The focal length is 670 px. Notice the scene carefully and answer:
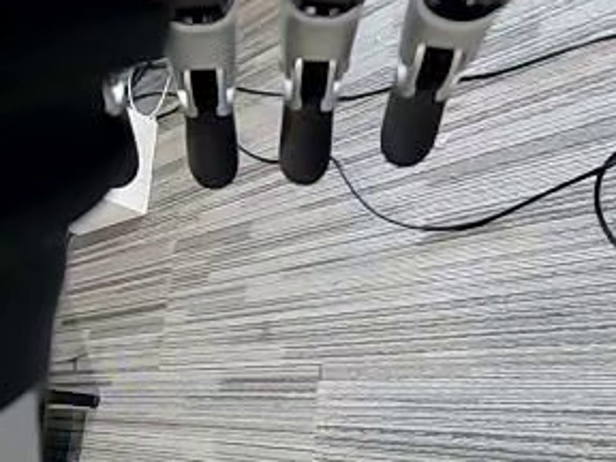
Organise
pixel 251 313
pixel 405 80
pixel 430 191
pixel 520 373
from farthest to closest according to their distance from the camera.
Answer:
pixel 251 313 → pixel 430 191 → pixel 520 373 → pixel 405 80

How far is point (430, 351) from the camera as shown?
0.770 metres

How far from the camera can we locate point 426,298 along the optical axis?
79.2cm

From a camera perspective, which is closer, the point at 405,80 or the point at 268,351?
the point at 405,80

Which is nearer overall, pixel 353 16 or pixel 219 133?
pixel 353 16

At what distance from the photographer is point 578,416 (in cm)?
65.7

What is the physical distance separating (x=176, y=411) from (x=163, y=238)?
303 millimetres

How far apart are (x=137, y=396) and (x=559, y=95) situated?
2.385 feet

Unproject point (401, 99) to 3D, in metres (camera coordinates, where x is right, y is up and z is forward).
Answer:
(0.021, 0.031, 0.175)

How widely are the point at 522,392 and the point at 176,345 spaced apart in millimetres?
537

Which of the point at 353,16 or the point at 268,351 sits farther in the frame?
the point at 268,351

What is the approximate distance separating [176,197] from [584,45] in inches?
24.78

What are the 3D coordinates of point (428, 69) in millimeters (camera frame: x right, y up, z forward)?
(25, 34, 158)

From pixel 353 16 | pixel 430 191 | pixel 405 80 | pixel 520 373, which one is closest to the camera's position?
pixel 353 16

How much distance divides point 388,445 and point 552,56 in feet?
1.451

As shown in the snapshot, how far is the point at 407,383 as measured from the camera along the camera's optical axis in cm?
77.6

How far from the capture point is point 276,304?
0.931m

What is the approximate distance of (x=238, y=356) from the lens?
3.116 ft

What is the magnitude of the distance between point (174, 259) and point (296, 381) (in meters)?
0.344

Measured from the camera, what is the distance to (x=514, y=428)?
0.689 meters

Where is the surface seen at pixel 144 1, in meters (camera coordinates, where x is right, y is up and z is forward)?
(-0.015, 0.020, 0.061)

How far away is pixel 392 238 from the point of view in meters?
0.843

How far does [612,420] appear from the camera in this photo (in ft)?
2.097
